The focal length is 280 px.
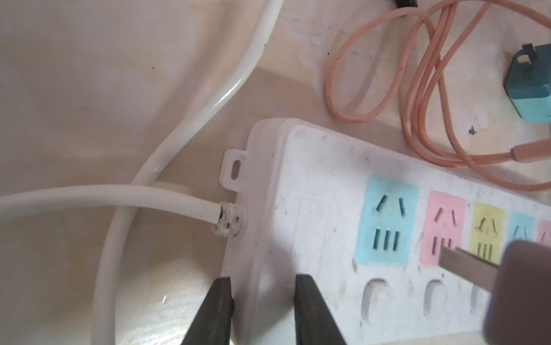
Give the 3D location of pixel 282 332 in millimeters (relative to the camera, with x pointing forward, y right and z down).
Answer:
(103, 2, 50)

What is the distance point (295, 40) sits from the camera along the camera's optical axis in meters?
0.13

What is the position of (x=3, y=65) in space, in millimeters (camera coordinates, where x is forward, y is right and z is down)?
(75, -81, -30)

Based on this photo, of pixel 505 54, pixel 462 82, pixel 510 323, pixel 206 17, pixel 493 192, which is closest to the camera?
pixel 510 323

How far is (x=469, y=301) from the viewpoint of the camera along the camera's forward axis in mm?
168

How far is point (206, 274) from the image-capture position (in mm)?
118

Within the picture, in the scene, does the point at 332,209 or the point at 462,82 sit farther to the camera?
the point at 462,82

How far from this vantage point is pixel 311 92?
13.4cm

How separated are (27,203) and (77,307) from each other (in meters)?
0.04

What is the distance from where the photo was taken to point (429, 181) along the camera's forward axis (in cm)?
13.9

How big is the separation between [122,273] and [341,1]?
0.15 meters

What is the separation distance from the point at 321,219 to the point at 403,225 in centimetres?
4.7

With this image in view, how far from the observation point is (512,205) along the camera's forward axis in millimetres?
185

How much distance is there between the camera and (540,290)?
6.9 centimetres

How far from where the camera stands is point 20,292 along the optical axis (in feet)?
0.28

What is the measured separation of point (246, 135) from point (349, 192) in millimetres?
47

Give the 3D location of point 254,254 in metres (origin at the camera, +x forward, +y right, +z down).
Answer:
(0.097, -0.007, 0.025)

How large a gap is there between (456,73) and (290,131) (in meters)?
0.17

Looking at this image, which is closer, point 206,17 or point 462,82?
point 206,17

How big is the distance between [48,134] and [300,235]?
0.09 m

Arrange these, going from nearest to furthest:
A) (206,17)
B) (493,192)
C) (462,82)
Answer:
(206,17)
(493,192)
(462,82)

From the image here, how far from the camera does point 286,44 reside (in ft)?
0.41
